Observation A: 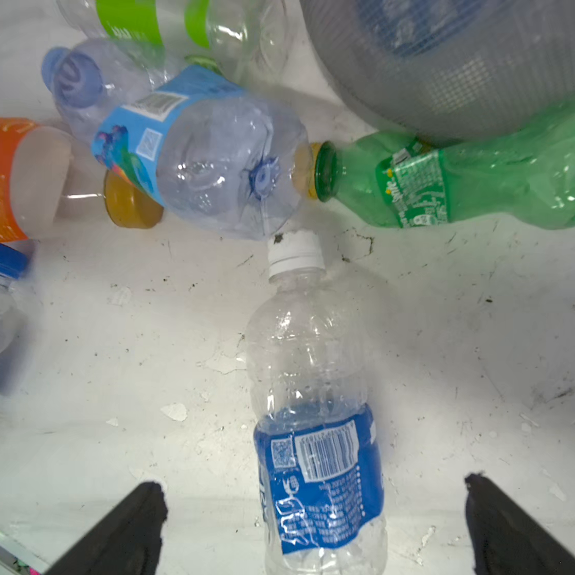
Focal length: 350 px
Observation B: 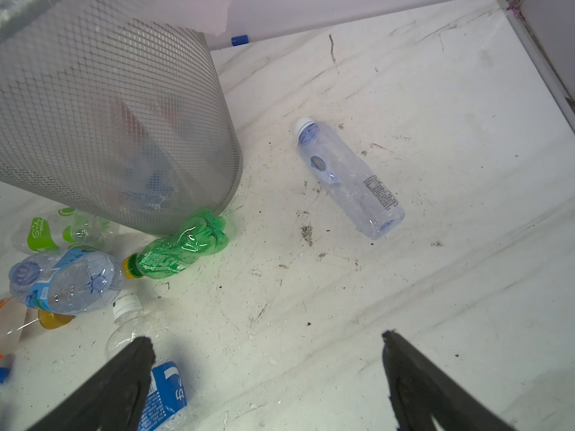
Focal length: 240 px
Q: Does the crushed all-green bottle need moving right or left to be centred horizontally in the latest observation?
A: Right
